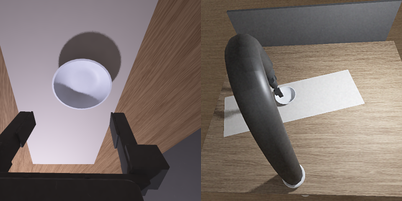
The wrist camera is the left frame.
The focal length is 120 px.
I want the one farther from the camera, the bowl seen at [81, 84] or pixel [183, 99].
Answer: pixel [183, 99]
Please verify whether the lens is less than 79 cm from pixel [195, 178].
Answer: yes
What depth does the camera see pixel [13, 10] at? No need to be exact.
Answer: approximately 16 cm
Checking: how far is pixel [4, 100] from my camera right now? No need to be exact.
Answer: approximately 24 cm
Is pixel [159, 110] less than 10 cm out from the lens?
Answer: no
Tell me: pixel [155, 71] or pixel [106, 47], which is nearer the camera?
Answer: pixel [106, 47]
